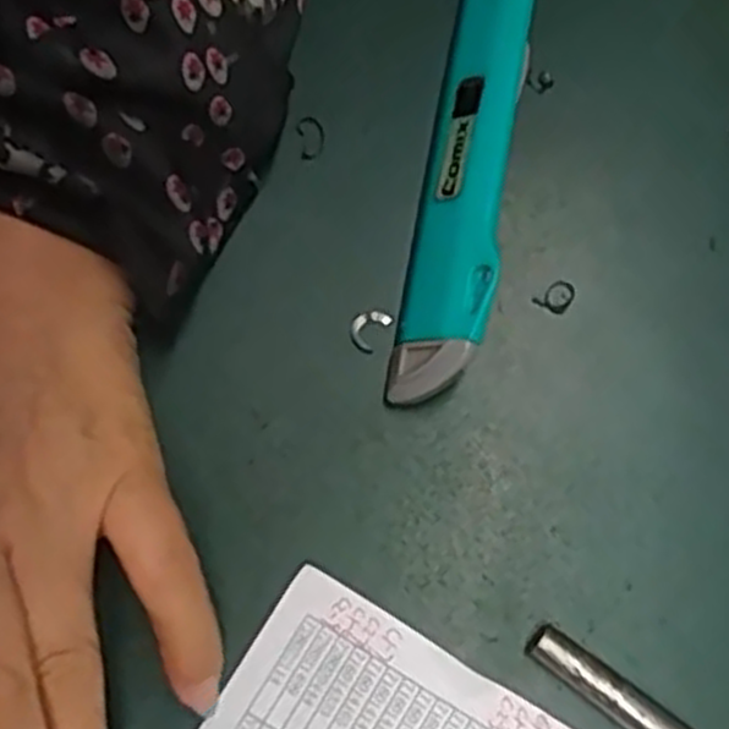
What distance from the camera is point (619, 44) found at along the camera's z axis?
0.287 meters

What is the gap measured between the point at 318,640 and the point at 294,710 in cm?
1.7

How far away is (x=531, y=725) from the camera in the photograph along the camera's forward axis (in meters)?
0.229

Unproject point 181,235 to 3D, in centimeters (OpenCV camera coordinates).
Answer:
(-4.3, -3.1, 23.4)

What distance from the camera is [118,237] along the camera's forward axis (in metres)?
0.226

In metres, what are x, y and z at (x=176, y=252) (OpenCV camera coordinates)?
(-0.044, -0.026, 0.231)

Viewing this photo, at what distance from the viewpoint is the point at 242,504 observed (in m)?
0.244

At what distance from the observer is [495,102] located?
0.254 metres

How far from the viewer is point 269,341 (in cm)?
25.7

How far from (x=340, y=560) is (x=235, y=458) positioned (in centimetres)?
3.8

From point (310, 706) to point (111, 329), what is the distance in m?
0.102

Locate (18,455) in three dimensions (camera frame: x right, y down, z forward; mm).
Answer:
(-72, 19, 205)

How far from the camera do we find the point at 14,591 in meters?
0.198

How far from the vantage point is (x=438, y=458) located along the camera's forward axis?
24.9 centimetres

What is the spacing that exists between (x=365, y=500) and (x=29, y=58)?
129mm

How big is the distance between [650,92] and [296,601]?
17.8 centimetres

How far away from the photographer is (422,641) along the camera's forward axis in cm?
23.5
